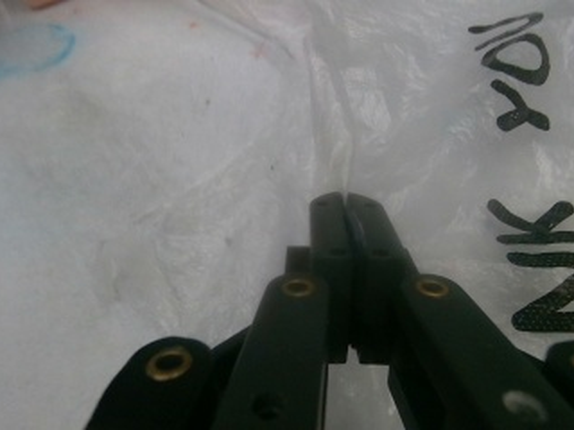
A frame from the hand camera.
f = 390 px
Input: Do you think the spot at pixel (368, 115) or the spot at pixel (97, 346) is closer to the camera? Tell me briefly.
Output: Closer: the spot at pixel (97, 346)
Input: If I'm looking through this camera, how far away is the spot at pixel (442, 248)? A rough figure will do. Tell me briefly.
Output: 0.11m from the camera.
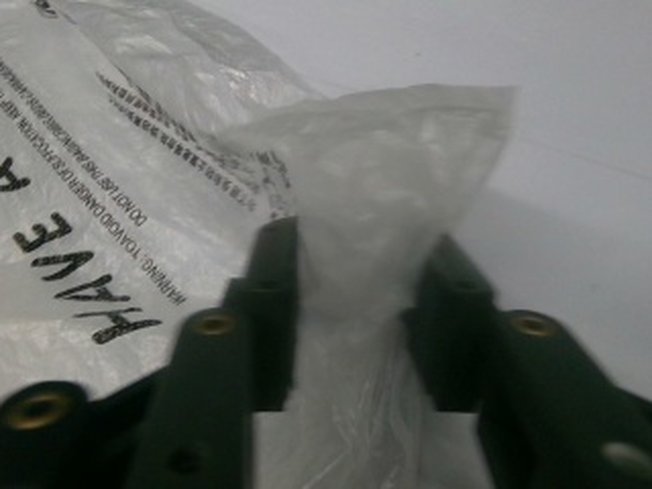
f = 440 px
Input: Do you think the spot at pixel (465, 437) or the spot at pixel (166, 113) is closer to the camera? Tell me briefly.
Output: Closer: the spot at pixel (465, 437)
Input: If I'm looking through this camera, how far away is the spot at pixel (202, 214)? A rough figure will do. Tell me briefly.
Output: 0.11m from the camera.
